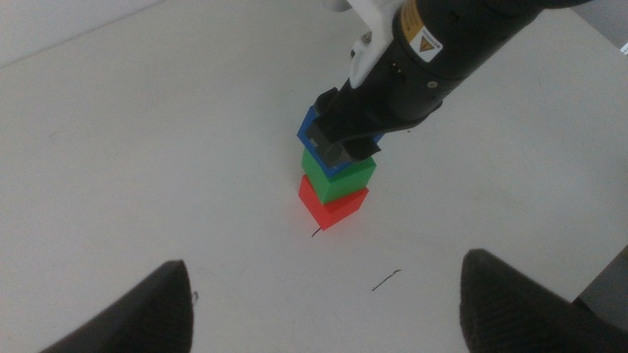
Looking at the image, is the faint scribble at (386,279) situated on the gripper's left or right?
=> right
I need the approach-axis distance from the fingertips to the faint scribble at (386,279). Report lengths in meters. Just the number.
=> 0.288
